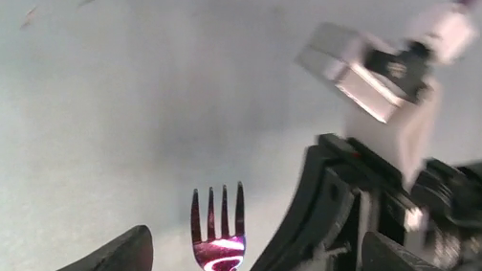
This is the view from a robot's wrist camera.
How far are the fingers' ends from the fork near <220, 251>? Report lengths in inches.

Looks like 2.4 in.

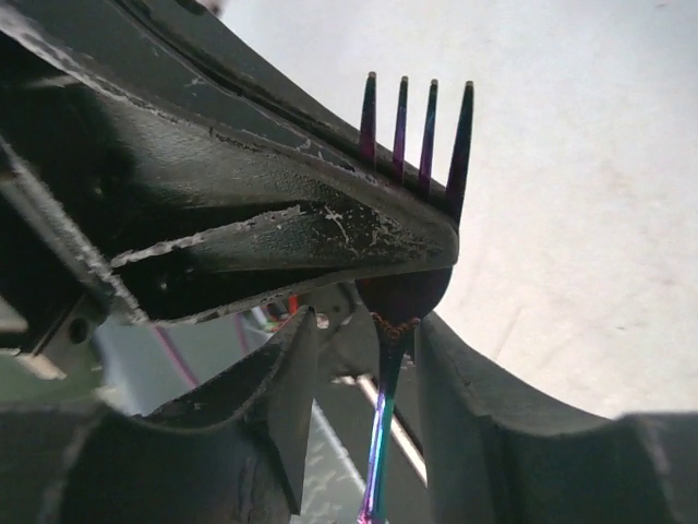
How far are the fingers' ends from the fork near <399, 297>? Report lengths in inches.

Looks like 0.9 in.

